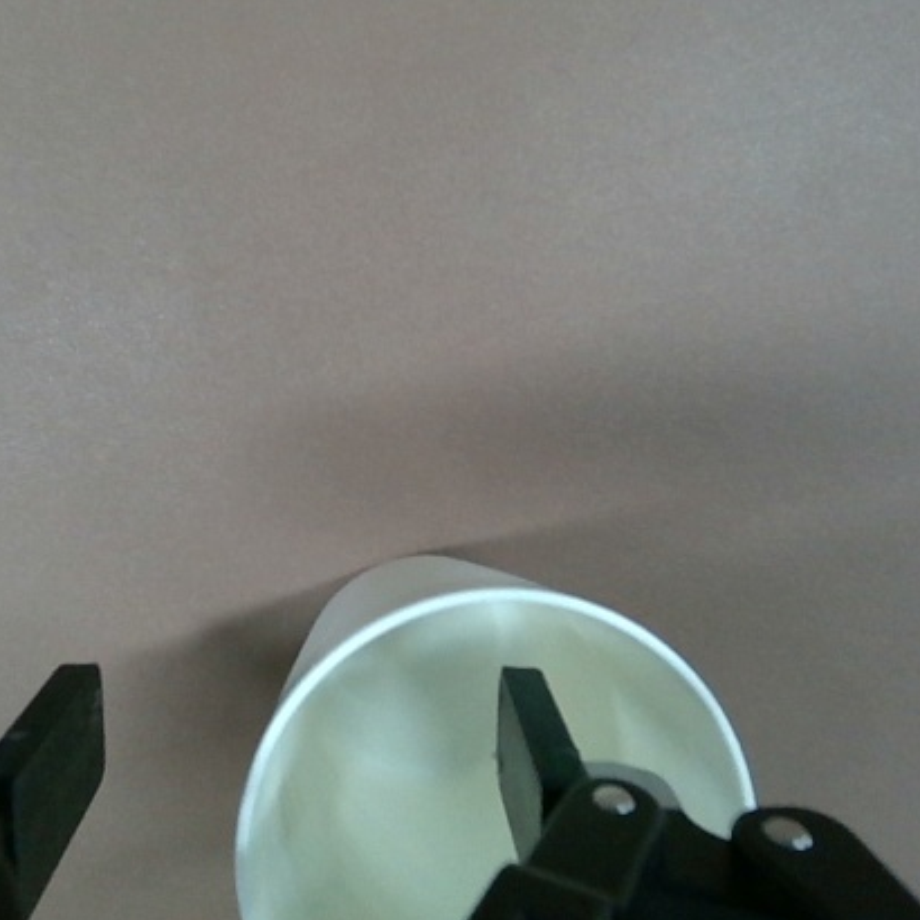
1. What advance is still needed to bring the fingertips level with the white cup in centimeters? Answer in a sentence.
The fingertips would draw level with the white cup after a forward move of 2.7cm.
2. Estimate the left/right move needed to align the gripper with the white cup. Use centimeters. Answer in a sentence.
To line the gripper up with the white cup, it needs to move 1.5cm right.
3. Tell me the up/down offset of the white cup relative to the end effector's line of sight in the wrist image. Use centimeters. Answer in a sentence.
The TCP, moving up or down in the tool frame to center on the white cup, needs to go 3.6cm down.
